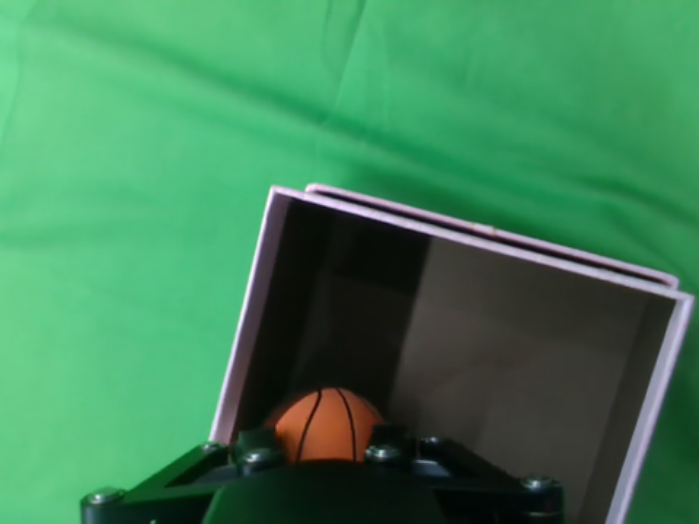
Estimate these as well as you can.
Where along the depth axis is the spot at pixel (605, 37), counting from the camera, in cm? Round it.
around 29 cm
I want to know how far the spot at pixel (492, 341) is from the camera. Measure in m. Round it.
around 0.29 m
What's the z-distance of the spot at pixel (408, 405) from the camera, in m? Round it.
around 0.30 m
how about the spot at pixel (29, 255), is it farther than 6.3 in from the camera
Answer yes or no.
yes
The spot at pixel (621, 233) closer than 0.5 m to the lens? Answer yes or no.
yes
